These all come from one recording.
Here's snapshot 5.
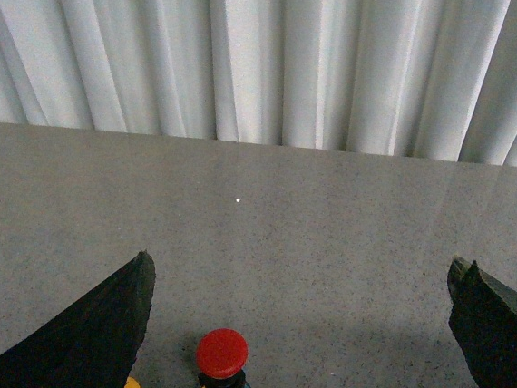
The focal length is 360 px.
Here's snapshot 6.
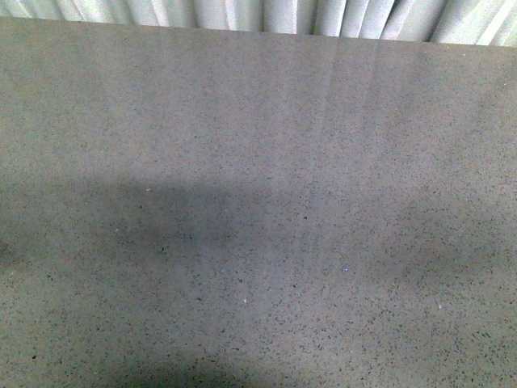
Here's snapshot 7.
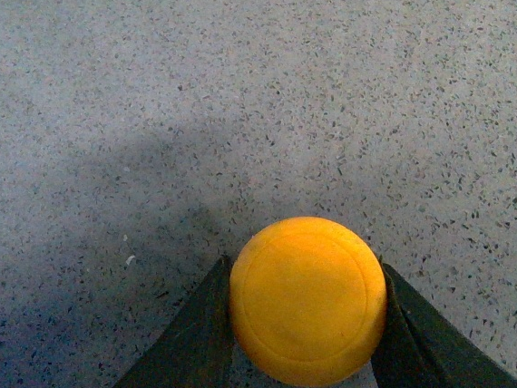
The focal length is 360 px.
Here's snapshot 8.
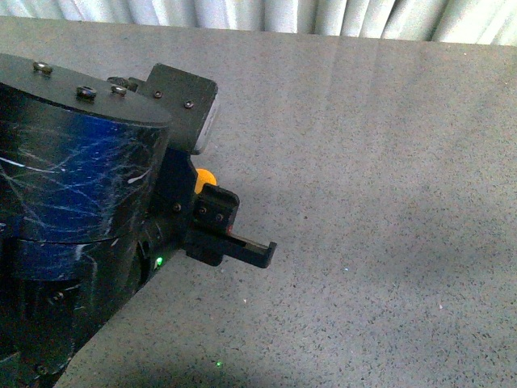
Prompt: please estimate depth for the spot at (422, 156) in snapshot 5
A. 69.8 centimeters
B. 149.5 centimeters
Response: A.

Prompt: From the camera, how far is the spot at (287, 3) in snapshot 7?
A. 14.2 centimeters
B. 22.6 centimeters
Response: B.

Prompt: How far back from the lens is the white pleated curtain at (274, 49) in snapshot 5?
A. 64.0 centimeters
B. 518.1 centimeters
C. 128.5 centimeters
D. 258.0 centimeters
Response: A.

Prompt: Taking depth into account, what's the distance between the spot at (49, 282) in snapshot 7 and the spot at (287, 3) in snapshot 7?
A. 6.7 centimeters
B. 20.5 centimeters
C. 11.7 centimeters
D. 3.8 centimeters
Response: B.

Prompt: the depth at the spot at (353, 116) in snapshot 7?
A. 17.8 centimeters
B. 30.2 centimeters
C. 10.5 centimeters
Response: A.

